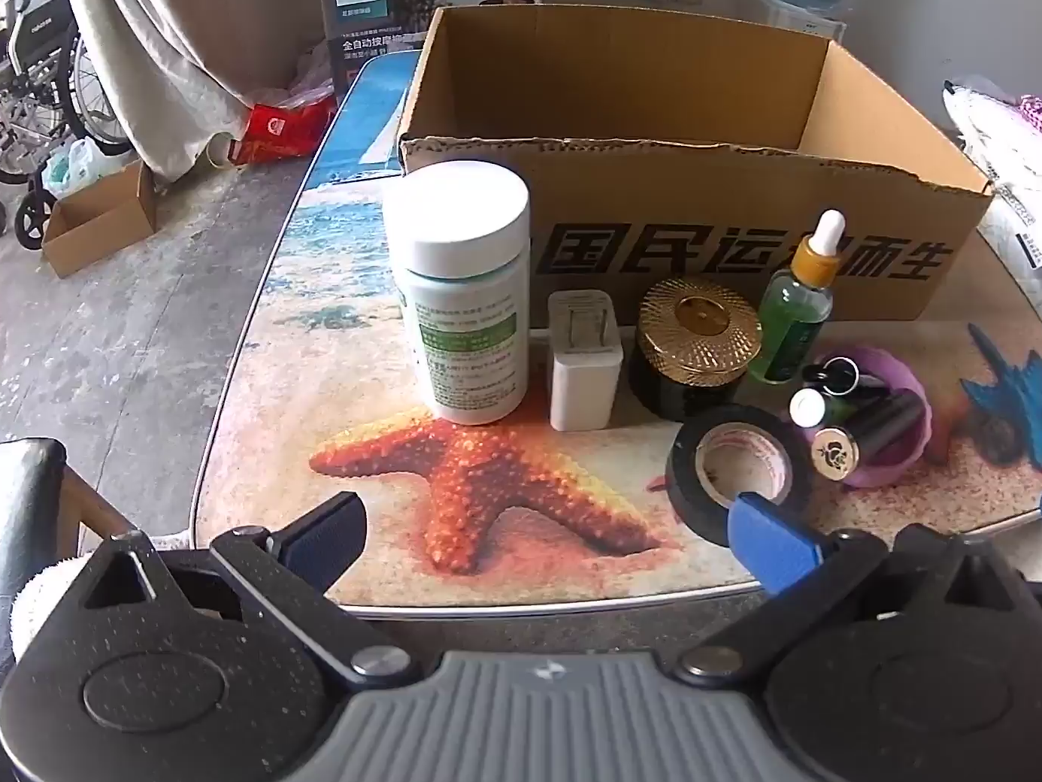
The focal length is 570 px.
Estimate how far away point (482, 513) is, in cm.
23.8
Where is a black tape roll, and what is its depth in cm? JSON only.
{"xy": [750, 467], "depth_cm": 25.3}
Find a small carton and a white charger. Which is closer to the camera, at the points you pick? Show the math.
Small carton: at (100, 222), depth ≈ 98.5 cm
White charger: at (585, 365), depth ≈ 22.8 cm
Depths: 22.8 < 98.5
Closer: white charger
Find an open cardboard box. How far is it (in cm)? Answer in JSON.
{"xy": [694, 215], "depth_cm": 24.5}
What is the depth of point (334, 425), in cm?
26.1
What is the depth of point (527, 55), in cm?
37.9
